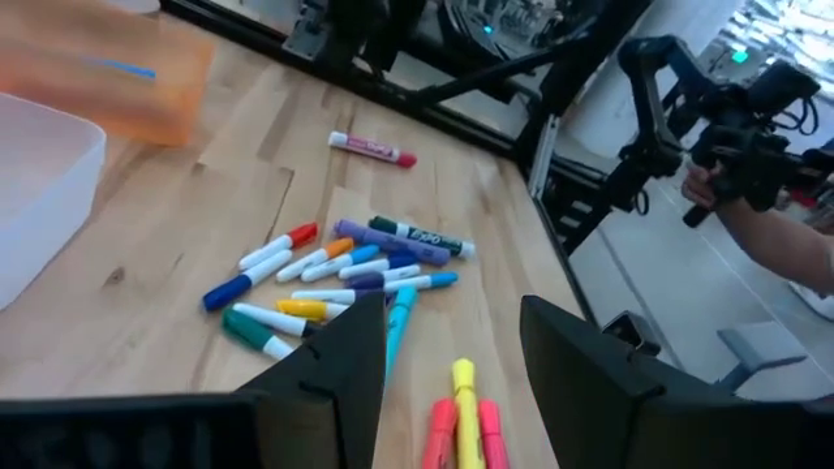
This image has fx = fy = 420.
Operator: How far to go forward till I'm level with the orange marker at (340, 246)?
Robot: Around 25.9 centimetres to go.
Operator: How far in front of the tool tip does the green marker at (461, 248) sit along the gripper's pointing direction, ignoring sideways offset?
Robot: The green marker at (461, 248) is 33.6 centimetres ahead.
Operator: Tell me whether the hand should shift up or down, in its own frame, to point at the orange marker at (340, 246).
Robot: The gripper should go down.
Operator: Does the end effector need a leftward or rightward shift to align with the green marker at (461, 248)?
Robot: Right for the green marker at (461, 248).
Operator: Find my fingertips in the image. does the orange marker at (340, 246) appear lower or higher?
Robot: In the image, the orange marker at (340, 246) appears higher than the fingertips.
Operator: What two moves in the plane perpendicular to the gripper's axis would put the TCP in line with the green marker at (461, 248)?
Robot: The gripper should go 3.4 centimetres right and 11.3 centimetres down.
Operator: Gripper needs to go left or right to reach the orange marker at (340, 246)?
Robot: Left, no doubt.
